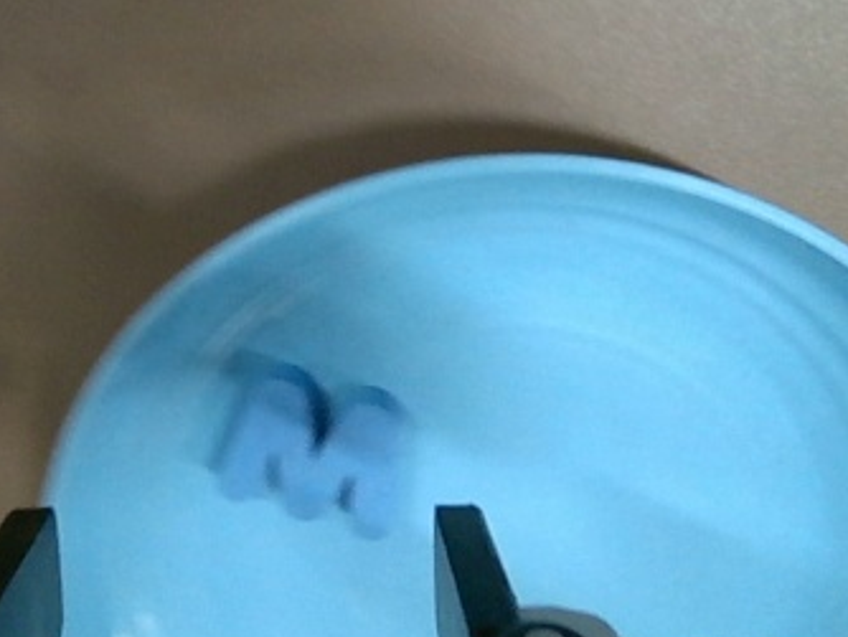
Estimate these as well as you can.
the blue plate located at (719, 442) side relative to gripper (left/right)	right
the blue plate located at (719, 442) ahead of fingertips along the gripper's axis	38 millimeters
